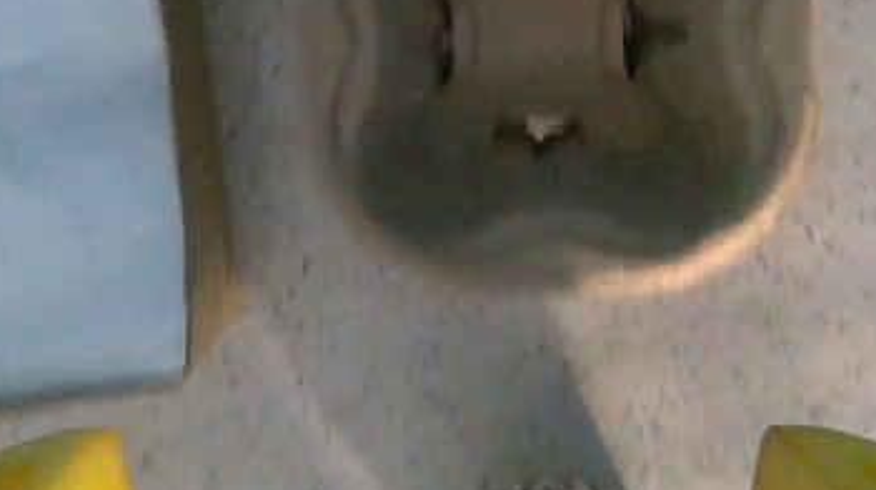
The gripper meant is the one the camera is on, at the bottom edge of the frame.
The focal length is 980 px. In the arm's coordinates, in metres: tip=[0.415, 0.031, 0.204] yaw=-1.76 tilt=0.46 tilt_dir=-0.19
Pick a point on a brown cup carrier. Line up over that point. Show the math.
Brown cup carrier: pixel (549, 58)
Spot straight below the gripper: (438, 282)
Gap right in the picture ≈ 0.027 m
Gap up in the picture ≈ 0.048 m
Picture right, in the arm's axes = (cos(yaw), sin(yaw)) = (cos(-1.76), sin(-1.76)) = (-0.188, -0.982)
Picture up, in the arm's axes = (-sin(yaw), cos(yaw)) = (0.982, -0.188)
Move = gap right × picture right + gap up × picture up = 0.027 × (-0.188, -0.982) + 0.048 × (0.982, -0.188) = (0.042, -0.036) m
Goal = tip + move = (0.415, 0.031) + (0.042, -0.036) = (0.457, -0.005) m
Distance to move = √(0.042² + (-0.036)²) = 0.055 m
Lined up before moving (within 0.02 m)? 0.055 ≥ 0.02, so no
